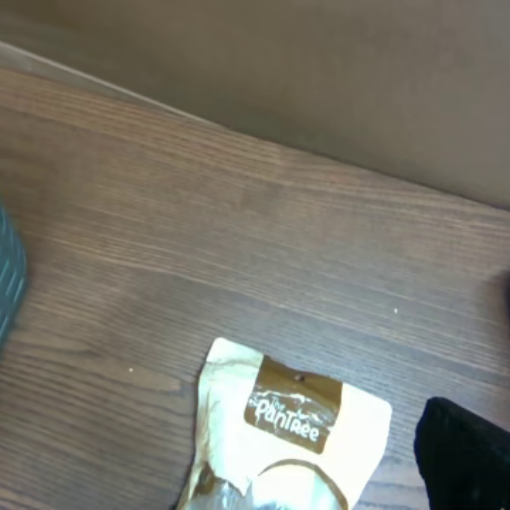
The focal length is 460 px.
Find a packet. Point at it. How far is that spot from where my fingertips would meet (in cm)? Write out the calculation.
Where the fingertips would meet: pixel (186, 419), depth ≈ 9.5 cm
Packet: pixel (292, 427), depth ≈ 36.1 cm
Forward = object depth − fingertip depth = 36.1 − 9.5 = 26.6 cm
Right of the fingertips ≈ 8.0 cm
Down from the fingertips ≈ 10.0 cm
Total distance = √(forward² + right² + down²) = √(26.6² + 8.0² + 10.0²) = 29.5 cm
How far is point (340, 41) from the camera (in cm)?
35.4
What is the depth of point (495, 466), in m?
0.072
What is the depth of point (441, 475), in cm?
8.7
